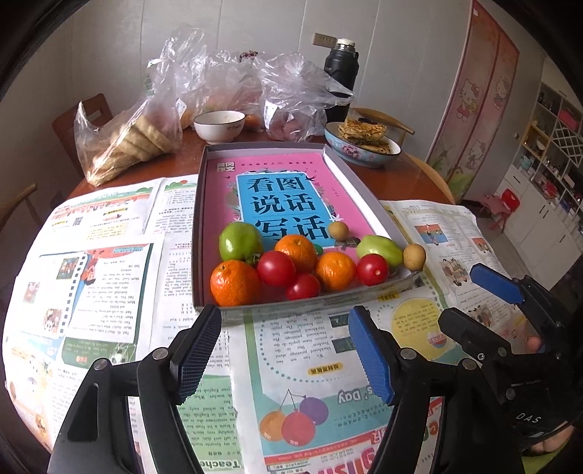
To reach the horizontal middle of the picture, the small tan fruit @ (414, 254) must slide left.
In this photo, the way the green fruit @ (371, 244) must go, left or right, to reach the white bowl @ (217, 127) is left.
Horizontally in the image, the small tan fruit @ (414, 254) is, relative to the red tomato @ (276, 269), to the right.
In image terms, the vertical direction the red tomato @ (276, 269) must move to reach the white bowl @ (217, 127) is up.
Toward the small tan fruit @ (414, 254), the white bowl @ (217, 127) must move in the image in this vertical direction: down.
